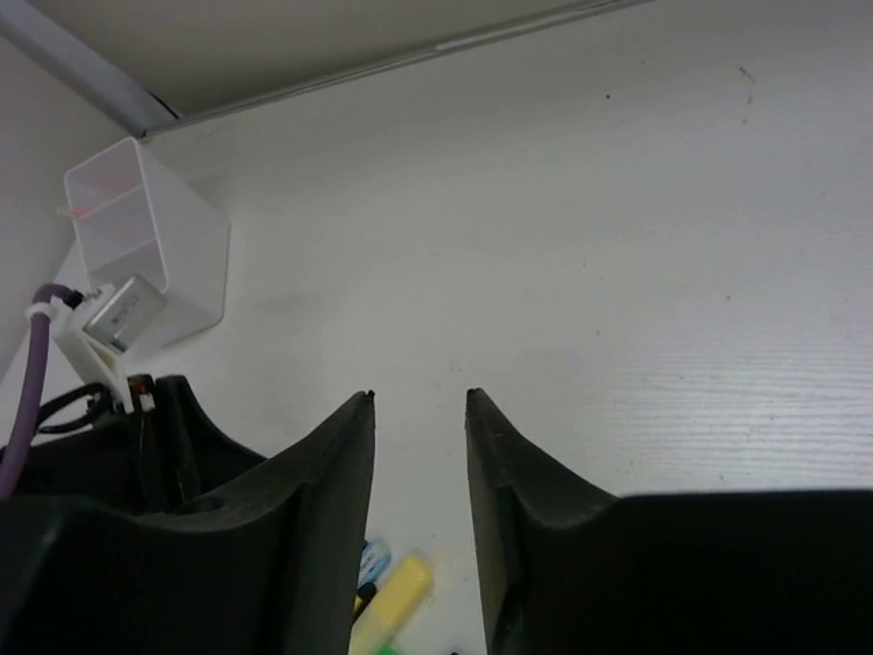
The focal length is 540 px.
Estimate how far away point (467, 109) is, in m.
0.54
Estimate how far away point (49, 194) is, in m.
0.75
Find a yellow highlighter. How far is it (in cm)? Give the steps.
Location: (411, 580)
Opposite edges: (374, 597), (404, 620)
Size in pixels = sqrt((404 - 374)^2 + (620 - 597)^2) = 38 px
Physical size: about 2.5 cm
Distance = focal length * physical size / size in pixels = 540 * 2.5 / 38 = 35.5 cm
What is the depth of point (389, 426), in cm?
41.8
